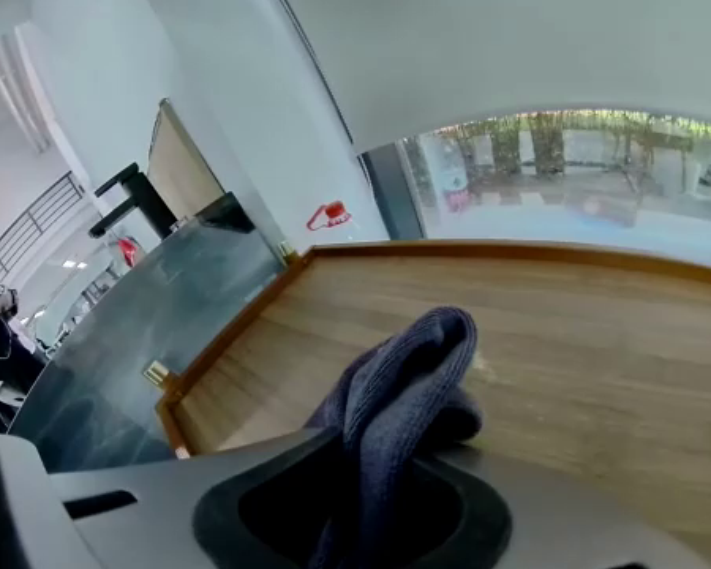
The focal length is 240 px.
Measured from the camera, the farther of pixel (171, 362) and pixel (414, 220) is pixel (414, 220).
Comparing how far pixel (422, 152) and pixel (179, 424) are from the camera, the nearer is pixel (179, 424).
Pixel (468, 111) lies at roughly 11.1 in from the camera.
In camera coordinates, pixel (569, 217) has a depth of 20.3 in.
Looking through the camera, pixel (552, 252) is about 6.7 in away.
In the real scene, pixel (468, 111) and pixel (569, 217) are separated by 19.4 in, point to point.
